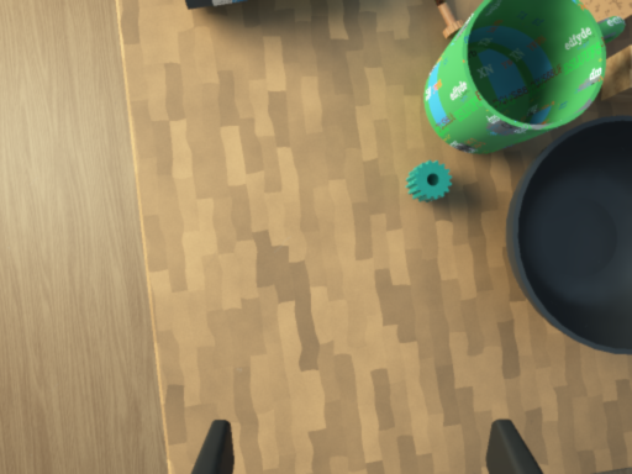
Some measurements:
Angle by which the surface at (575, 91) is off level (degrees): 89
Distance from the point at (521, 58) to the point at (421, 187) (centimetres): 10.6
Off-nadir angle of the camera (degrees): 5
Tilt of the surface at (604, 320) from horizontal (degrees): 54
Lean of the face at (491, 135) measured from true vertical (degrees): 1
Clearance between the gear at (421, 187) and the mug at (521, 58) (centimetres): 1.7
